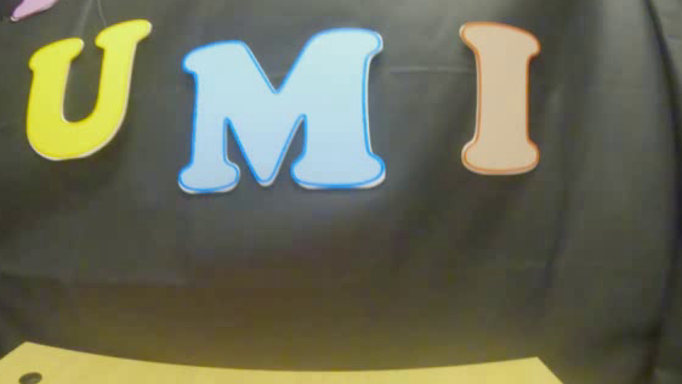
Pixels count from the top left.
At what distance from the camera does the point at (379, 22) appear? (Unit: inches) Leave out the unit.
25.4
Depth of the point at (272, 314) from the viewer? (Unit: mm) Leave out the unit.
623
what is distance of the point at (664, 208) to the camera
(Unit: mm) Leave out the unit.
563
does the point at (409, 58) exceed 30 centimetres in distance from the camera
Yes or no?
Yes
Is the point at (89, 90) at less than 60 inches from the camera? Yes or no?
Yes
